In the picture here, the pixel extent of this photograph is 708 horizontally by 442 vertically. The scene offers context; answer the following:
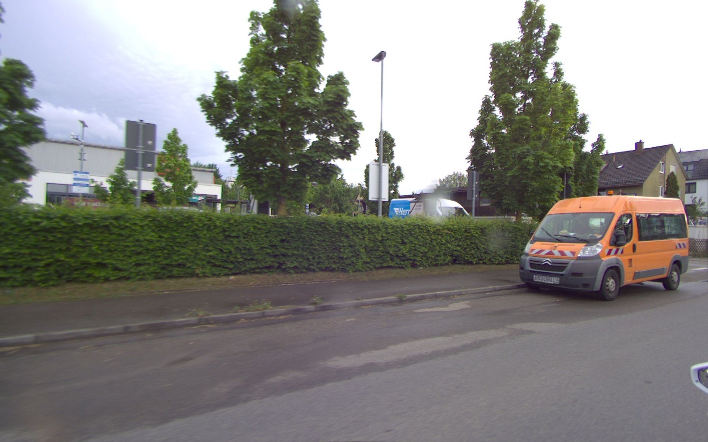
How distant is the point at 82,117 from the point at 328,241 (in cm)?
1971

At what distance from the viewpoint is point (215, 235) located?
28.3 ft

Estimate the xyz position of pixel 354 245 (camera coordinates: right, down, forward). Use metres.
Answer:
(-0.07, 0.60, 10.52)

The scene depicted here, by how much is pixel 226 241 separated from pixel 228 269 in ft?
2.31

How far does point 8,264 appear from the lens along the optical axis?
686cm

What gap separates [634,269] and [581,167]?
12142mm

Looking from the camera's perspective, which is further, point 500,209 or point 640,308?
point 500,209

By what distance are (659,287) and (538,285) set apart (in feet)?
10.6

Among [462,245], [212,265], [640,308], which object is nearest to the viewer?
[640,308]

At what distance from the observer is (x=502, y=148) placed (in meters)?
13.9

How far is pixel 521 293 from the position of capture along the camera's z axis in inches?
342

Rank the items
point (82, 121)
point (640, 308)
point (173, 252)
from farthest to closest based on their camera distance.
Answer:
point (82, 121) > point (173, 252) > point (640, 308)

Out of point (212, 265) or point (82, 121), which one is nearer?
point (212, 265)

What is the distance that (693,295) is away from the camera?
8.54 m

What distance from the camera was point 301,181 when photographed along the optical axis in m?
9.95

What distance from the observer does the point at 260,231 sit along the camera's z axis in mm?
9131

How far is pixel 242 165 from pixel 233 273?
8.53 feet

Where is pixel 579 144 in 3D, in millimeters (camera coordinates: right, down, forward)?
(11827, -4026, 19228)

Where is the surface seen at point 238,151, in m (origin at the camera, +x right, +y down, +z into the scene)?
(-3.10, -1.80, 9.50)

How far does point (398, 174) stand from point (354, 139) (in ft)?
82.1

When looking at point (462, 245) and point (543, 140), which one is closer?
point (462, 245)

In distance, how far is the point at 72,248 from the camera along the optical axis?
7.29 metres

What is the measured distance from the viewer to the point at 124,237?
25.1 feet
